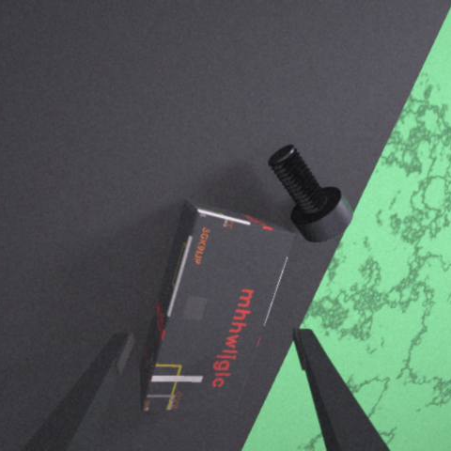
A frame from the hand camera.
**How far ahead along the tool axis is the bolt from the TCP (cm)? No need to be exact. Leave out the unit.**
4

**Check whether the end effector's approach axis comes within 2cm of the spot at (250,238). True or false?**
false

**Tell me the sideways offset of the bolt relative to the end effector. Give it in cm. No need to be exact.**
5 to the right

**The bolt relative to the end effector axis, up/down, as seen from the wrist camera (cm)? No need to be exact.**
5 up

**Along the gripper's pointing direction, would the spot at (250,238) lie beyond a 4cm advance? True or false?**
false

